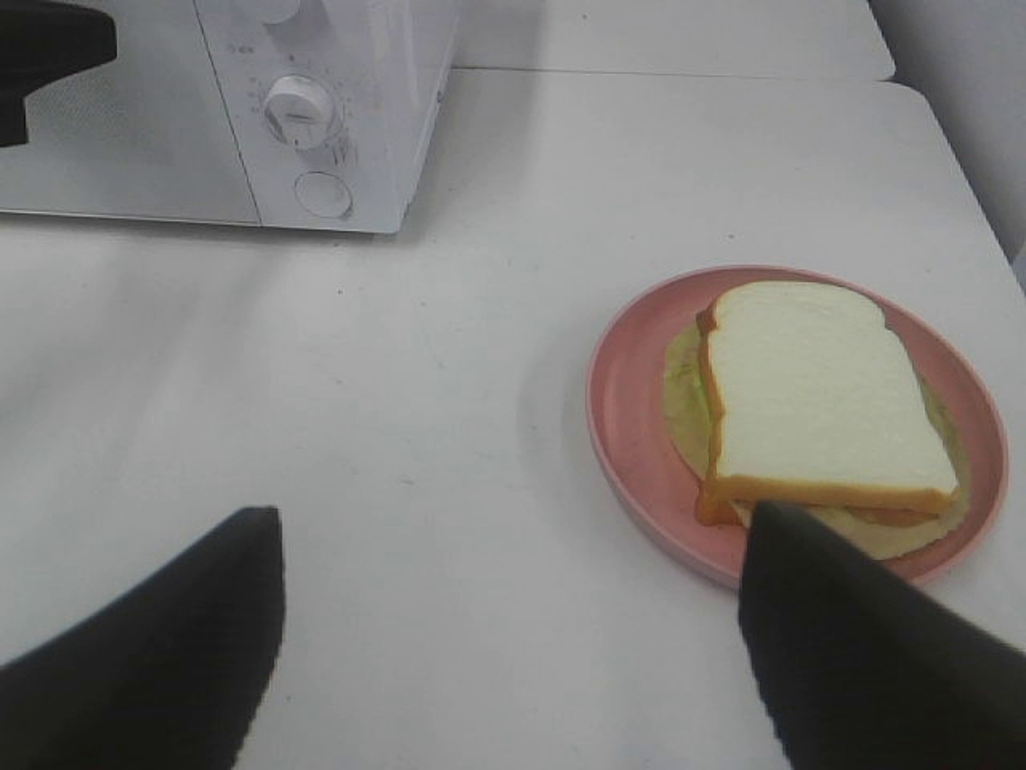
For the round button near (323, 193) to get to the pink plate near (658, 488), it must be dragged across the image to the right.
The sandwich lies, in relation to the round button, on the right side of it in the image.
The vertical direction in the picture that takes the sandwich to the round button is up.
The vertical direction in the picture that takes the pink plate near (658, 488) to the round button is up.
